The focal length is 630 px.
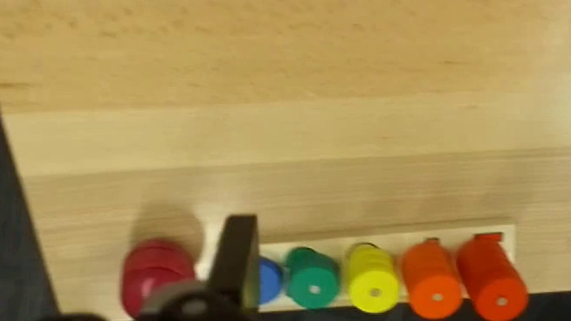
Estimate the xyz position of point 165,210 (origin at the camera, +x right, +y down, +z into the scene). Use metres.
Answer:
(-0.083, 0.036, 0.447)

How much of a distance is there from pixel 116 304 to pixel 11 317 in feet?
3.998

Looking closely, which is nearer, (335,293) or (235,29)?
(235,29)

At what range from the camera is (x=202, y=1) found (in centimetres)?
39.0

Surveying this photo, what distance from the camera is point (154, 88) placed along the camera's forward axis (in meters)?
0.412

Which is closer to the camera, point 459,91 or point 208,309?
point 208,309

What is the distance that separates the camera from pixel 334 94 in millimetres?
414

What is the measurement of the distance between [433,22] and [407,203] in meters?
0.128

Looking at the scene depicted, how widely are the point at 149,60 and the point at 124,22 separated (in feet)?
0.085

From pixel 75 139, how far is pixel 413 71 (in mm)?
224

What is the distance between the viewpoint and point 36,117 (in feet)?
1.377

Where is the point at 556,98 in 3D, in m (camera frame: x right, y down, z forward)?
(0.183, -0.042, 0.415)

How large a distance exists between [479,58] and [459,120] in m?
0.043

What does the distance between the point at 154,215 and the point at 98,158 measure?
0.177 ft

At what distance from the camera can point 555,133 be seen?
42.5 cm

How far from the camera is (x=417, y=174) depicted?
0.437 metres

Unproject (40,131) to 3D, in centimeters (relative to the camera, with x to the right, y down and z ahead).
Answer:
(-15.7, -1.8, 42.4)

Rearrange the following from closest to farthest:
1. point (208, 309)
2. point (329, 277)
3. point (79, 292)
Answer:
1. point (208, 309)
2. point (329, 277)
3. point (79, 292)

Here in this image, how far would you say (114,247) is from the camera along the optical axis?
0.458 meters

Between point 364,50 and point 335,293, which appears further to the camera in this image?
point 335,293

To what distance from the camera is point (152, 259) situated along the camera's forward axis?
1.389 ft

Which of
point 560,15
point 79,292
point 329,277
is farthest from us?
point 79,292

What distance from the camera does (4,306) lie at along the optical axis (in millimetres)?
1530
